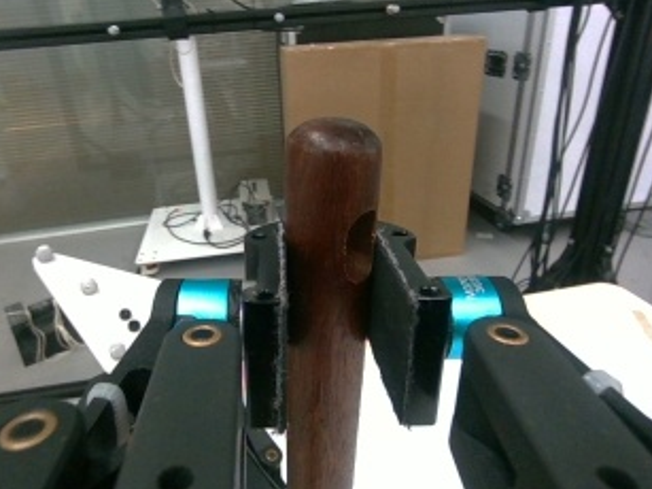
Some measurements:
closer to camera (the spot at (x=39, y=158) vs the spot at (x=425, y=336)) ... spot at (x=425, y=336)
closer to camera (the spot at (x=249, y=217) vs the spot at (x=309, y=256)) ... spot at (x=309, y=256)
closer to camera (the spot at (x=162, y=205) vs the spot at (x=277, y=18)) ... spot at (x=277, y=18)
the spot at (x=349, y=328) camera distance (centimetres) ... 10.2
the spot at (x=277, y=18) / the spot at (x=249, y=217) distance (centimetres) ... 139.0
